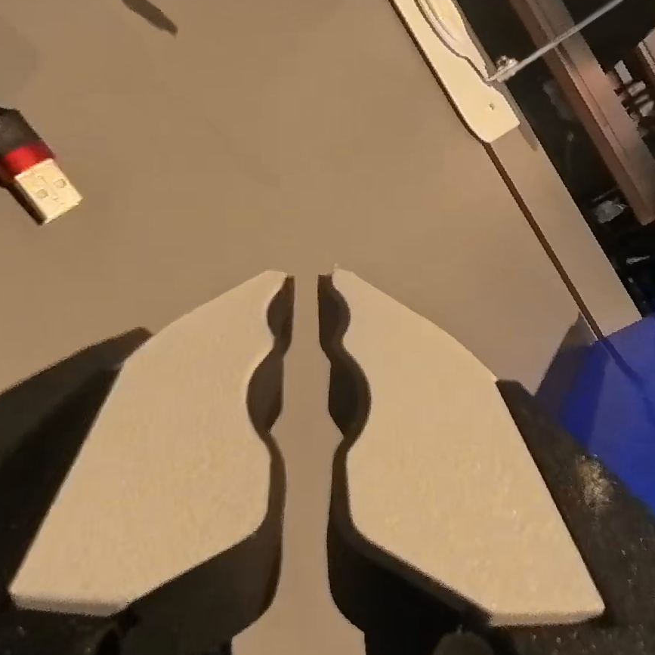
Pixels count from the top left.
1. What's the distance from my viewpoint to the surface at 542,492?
About 7.6 centimetres from the camera.
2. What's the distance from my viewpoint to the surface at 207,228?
About 20.1 centimetres from the camera.
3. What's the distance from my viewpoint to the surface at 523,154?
About 54.2 centimetres from the camera.
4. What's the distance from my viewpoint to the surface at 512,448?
About 8.2 centimetres from the camera.
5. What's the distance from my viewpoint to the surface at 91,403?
About 8.6 centimetres from the camera.
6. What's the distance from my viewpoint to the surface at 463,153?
About 42.6 centimetres from the camera.
